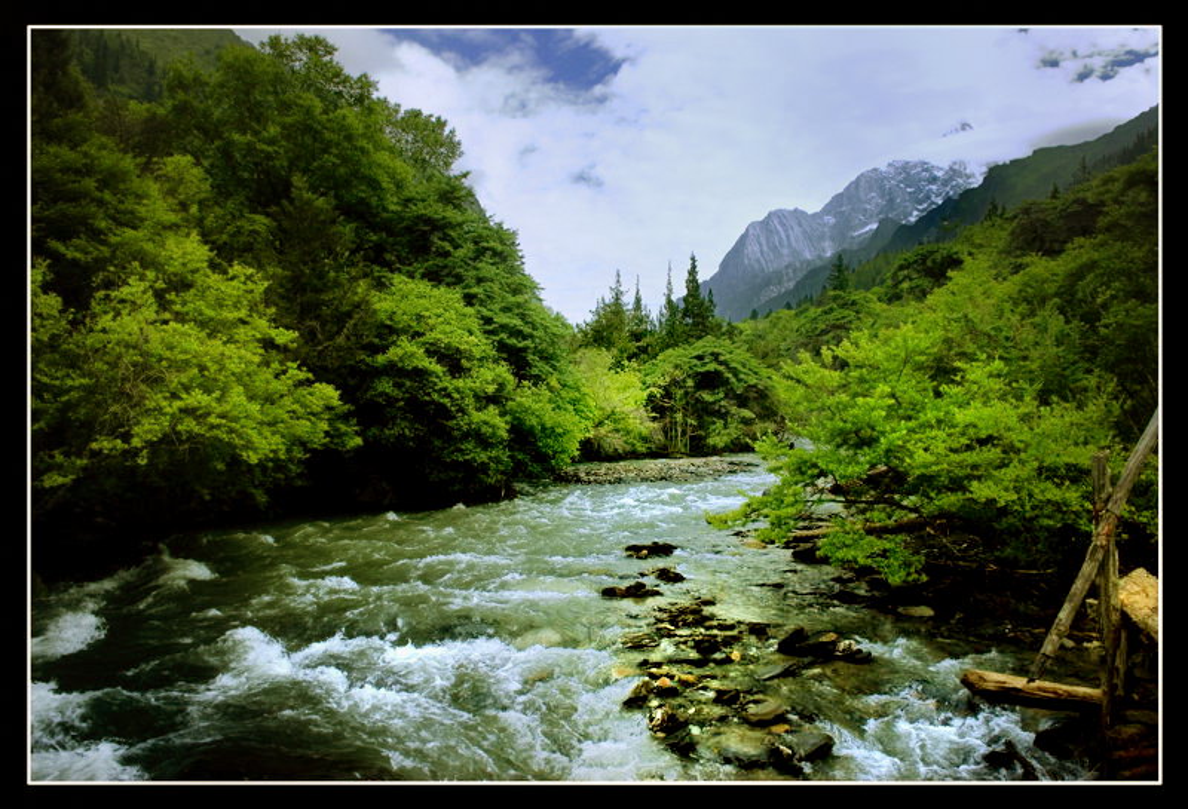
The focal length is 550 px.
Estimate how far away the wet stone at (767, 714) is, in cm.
368.5
